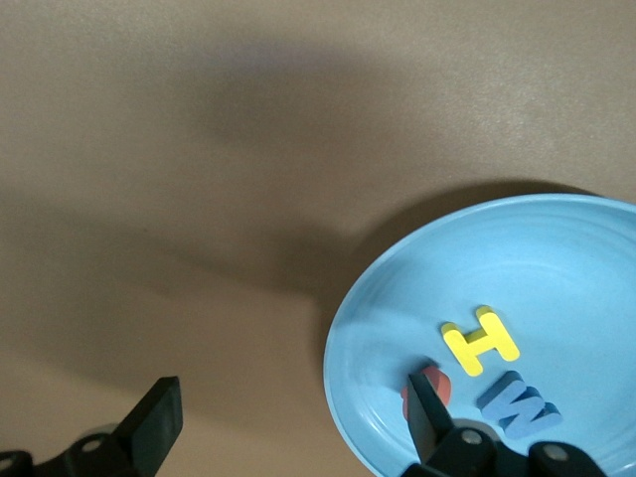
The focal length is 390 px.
Operator question: how far should I jog the arm left/right and up/down to center on the blue plate @ column 549, row 258?
Needs 12.1 centimeters right and 4.8 centimeters up to point at the blue plate @ column 549, row 258.
The blue plate @ column 549, row 258: still ahead of the fingertips after they advance 5.2 centimeters in the direction they face? Write 1 for yes and 0 for no.
0
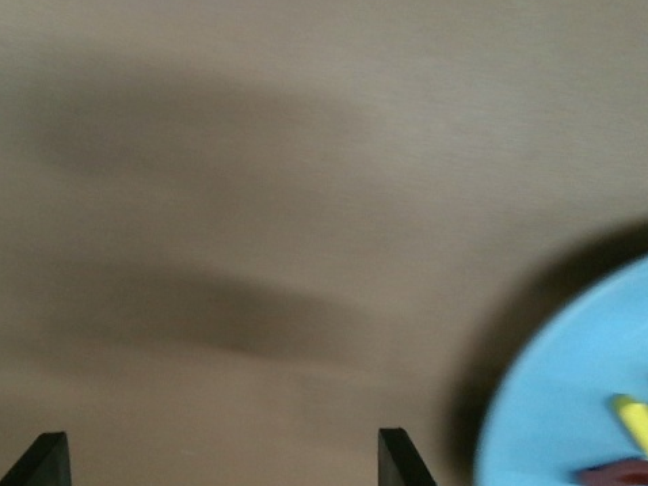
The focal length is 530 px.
The blue plate @ column 552, row 426: still ahead of the fingertips after they advance 7 centimeters in the direction they face? Write 1 for yes and 0 for no.
0
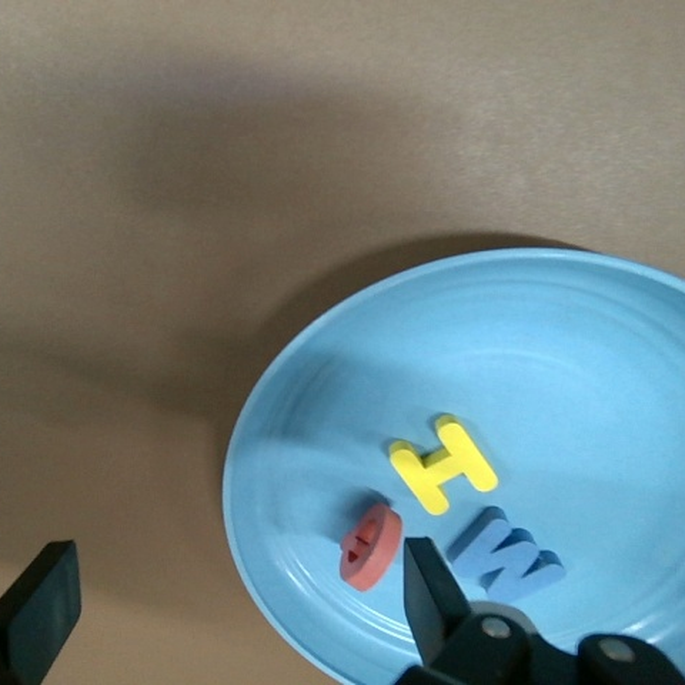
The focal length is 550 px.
The blue plate @ column 581, row 364: still ahead of the fingertips after they advance 5 centimeters in the direction they face? Write 1 for yes and 0 for no.
0
